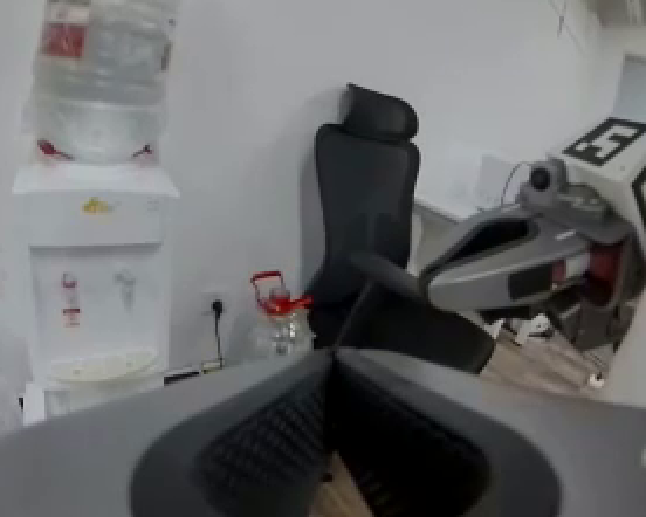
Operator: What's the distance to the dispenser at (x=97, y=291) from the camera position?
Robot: 0.643 m
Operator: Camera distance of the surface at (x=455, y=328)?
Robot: 1.170 m
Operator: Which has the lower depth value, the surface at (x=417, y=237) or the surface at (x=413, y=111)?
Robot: the surface at (x=413, y=111)
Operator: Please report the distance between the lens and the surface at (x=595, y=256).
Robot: 0.196 m
